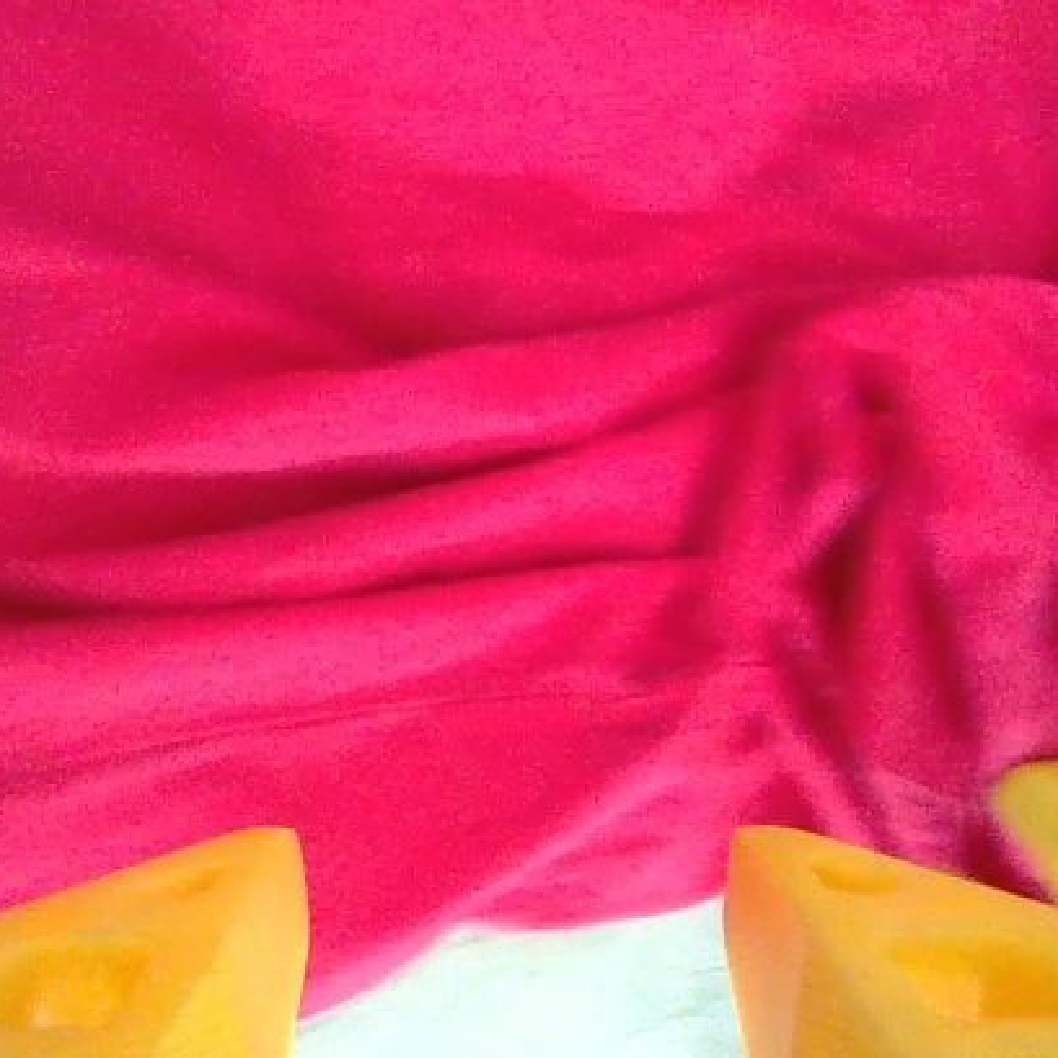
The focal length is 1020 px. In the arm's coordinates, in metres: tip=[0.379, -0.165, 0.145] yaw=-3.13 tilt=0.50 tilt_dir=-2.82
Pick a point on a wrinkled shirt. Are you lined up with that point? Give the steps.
Wrinkled shirt: at (472, 389)
Going straight down, the gripper lands at: (227, 526)
Error right in the image ≈ 0.050 m
Error up in the image ≈ 0.020 m
Image right, in the arm's axes = (cos(yaw), sin(yaw)) = (cos(-3.13), sin(-3.13)) = (-1.000, -0.012)
Image up, in the arm's axes = (-sin(yaw), cos(yaw)) = (0.012, -1.000)
Move = error right × image right + error up × image up = 0.050 × (-1.000, -0.012) + 0.020 × (0.012, -1.000) = (-0.050, -0.021) m
New position = tip + move = (0.379, -0.165) + (-0.050, -0.021) = (0.329, -0.186) m
Distance to move = √((-0.050)² + (-0.021)²) = 0.054 m
Lined up (within 0.02 m)? 0.054 ≥ 0.02, so no
